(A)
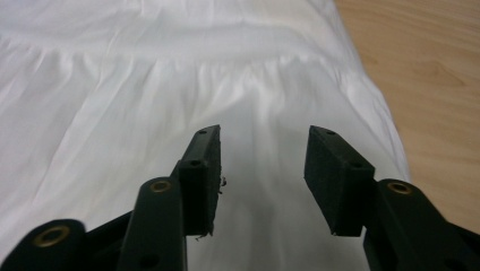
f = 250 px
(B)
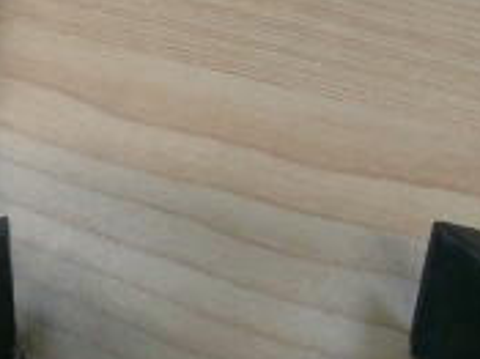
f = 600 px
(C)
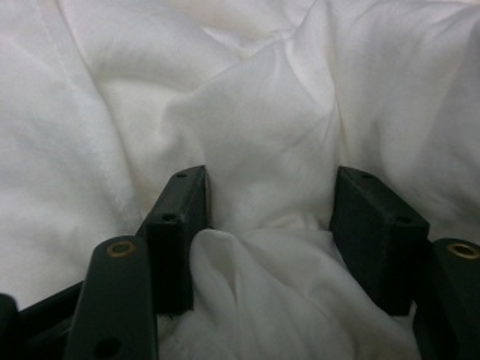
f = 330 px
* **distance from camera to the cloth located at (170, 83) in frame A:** 17.9 centimeters
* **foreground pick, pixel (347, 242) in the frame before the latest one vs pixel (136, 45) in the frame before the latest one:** pixel (347, 242) in the frame before the latest one
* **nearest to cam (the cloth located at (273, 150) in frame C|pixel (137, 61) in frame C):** the cloth located at (273, 150) in frame C
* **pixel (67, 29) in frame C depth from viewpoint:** 15.8 centimeters
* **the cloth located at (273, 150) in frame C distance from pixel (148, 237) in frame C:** 5.8 centimeters
